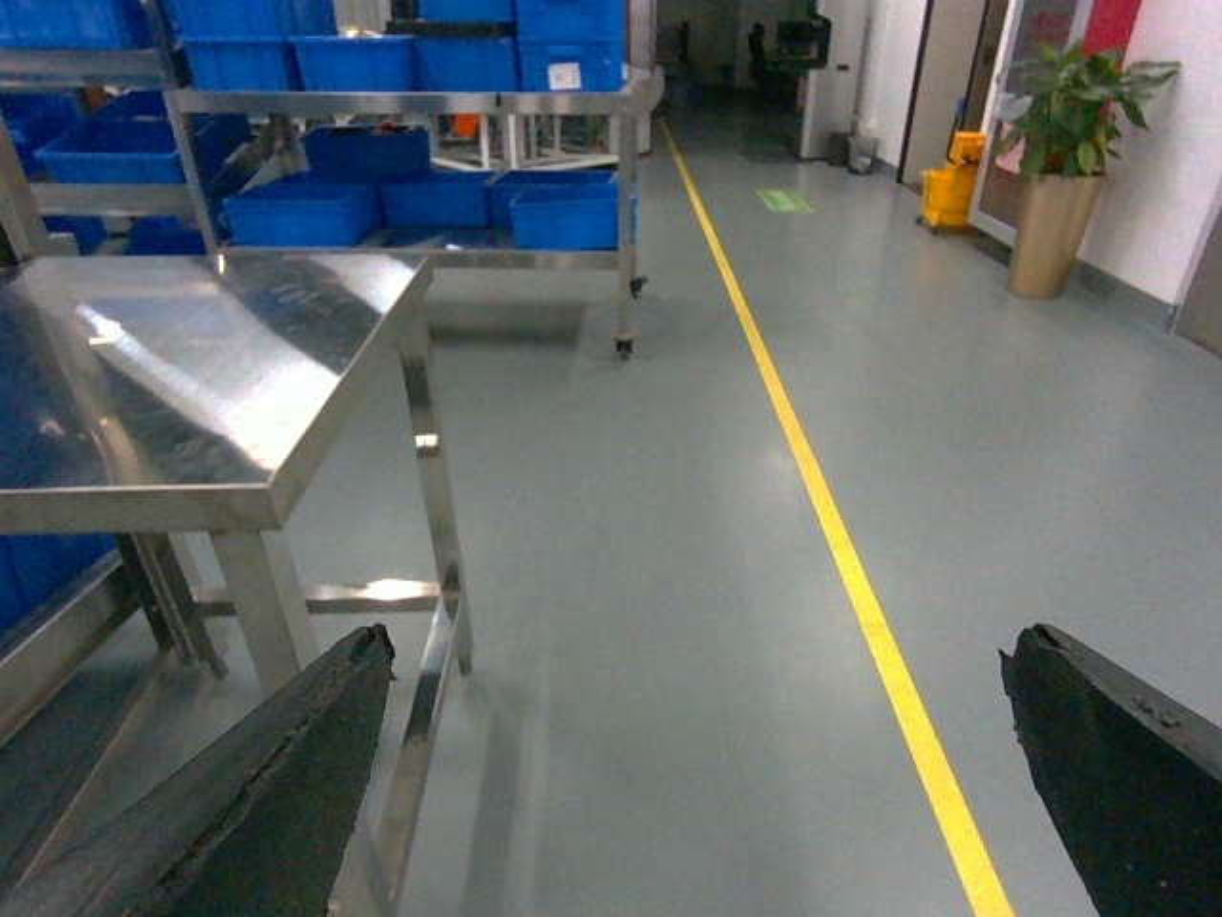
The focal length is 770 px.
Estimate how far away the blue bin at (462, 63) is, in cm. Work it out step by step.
Actual span ≈ 31.9 cm
Edge pixels: (417, 63), (516, 63)
Span in pixels = 516 - 417 = 99 px
Depth = focal length * actual span / span in pixels = 770 * 31.9 / 99 = 248.1 cm
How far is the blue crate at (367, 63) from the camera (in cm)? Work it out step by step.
Actual span ≈ 35.0 cm
Edge pixels: (298, 63), (413, 63)
Span in pixels = 413 - 298 = 115 px
Depth = focal length * actual span / span in pixels = 770 * 35.0 / 115 = 234.3 cm
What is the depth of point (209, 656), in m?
1.388
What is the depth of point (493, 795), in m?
1.204
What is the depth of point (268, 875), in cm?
7.3
